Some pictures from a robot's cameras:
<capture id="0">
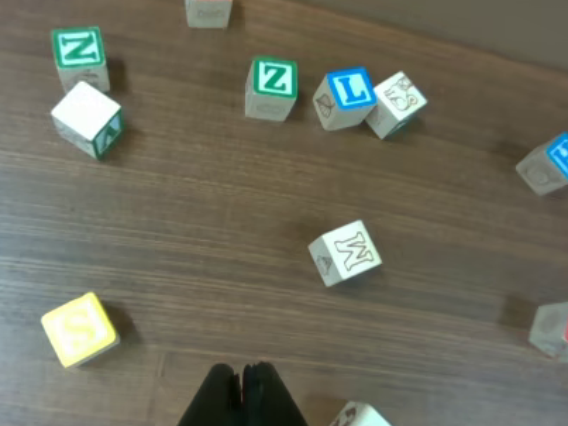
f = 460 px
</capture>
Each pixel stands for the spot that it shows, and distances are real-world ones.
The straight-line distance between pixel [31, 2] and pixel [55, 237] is 7.0 inches.
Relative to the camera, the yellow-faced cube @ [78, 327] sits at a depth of 9.0 inches.
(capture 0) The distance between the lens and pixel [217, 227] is 11.7 inches.
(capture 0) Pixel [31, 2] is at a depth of 12.4 inches.
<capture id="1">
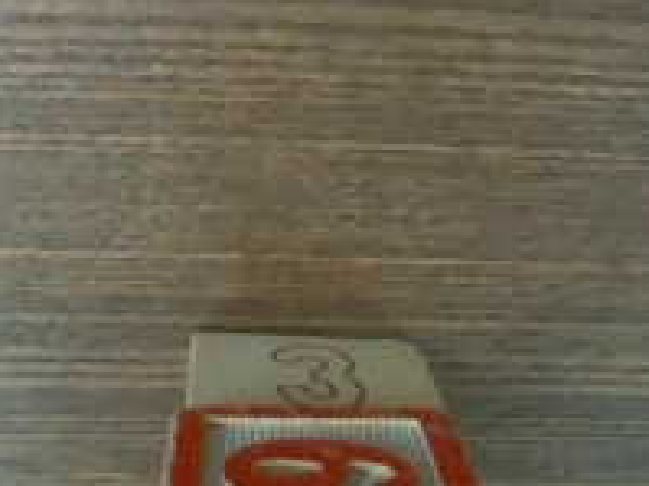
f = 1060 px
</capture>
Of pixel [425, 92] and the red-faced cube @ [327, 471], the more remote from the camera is pixel [425, 92].
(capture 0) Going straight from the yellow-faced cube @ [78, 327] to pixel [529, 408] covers 11.4 inches.
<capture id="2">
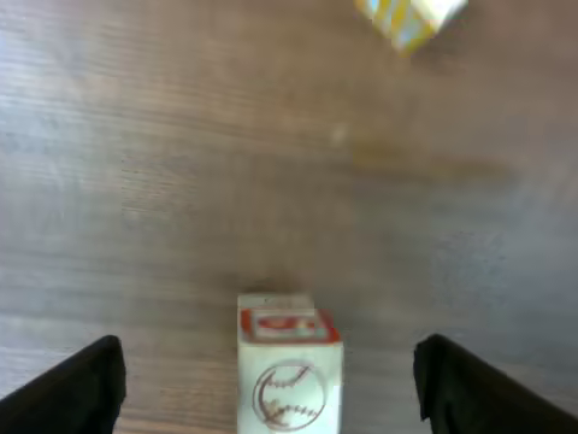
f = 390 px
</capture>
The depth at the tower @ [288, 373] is 4.2 inches.
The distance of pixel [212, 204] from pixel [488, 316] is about 5.2 inches.
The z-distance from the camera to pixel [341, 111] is 6.3 inches.
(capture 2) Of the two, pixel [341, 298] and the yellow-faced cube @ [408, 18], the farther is pixel [341, 298].
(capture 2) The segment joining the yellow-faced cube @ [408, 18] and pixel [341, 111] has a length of 1.6 inches.
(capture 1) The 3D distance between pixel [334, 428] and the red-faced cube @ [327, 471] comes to 0.4 inches.
